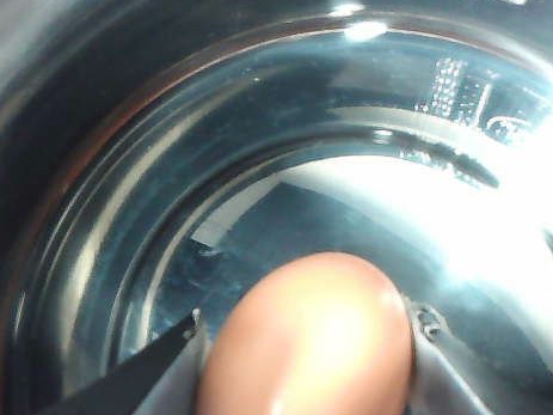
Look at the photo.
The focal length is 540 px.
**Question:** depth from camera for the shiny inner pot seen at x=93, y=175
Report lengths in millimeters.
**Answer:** 146 mm

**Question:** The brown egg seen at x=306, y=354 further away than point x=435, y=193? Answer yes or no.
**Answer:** No

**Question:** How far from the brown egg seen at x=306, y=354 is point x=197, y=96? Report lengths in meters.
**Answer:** 0.078 m

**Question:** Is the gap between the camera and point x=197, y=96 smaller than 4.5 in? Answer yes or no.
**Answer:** No

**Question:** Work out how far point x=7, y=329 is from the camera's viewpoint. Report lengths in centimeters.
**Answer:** 14.2 cm

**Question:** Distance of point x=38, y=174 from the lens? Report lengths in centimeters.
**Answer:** 13.4 cm

